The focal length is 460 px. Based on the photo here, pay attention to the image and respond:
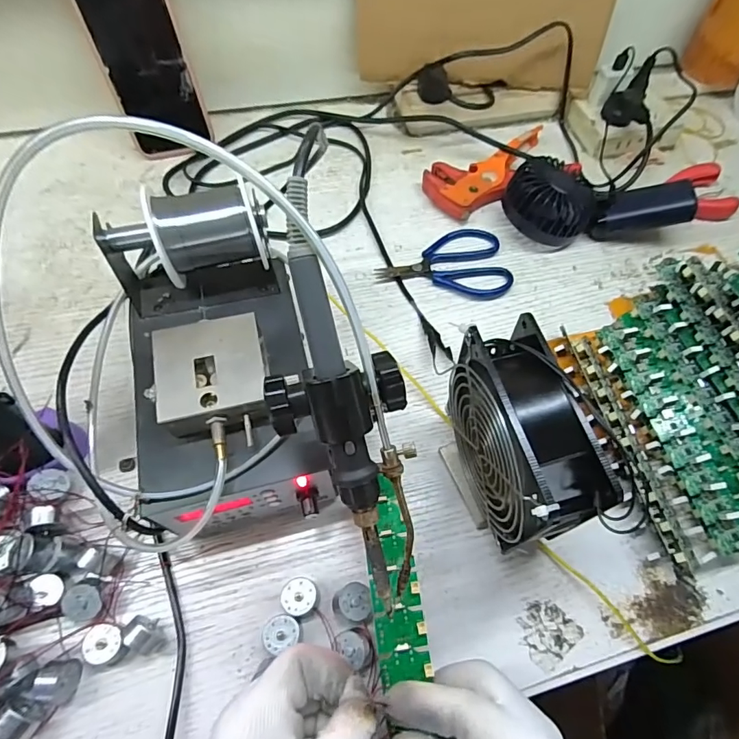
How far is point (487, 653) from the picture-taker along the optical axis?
281 mm

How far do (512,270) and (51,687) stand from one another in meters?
0.465

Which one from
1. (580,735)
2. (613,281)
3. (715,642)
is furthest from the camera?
(715,642)

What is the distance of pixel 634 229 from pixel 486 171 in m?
0.161

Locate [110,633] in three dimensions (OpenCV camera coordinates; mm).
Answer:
(-161, 167, 289)

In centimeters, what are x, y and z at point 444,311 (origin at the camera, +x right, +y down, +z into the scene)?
(7.1, -5.2, 42.5)

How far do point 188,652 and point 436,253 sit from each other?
382 millimetres

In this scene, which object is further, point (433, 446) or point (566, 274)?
point (566, 274)

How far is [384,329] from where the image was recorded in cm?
41.6

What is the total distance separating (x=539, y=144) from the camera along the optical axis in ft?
1.775

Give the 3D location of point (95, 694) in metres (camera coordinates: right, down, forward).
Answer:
(-0.167, 0.200, 0.280)

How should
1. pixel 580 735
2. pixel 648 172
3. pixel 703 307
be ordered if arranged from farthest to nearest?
1. pixel 580 735
2. pixel 648 172
3. pixel 703 307

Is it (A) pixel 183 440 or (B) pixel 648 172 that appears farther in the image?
(B) pixel 648 172

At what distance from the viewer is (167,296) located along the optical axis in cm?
34.8

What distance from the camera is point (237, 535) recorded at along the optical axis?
325 mm

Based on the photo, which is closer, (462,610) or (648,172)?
(462,610)

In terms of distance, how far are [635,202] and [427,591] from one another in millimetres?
401

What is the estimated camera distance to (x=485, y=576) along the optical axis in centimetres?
30.6

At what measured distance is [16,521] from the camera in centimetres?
32.8

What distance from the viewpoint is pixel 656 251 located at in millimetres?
455

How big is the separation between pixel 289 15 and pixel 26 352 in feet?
1.398

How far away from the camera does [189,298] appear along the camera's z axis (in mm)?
349

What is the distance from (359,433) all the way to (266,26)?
49.9cm
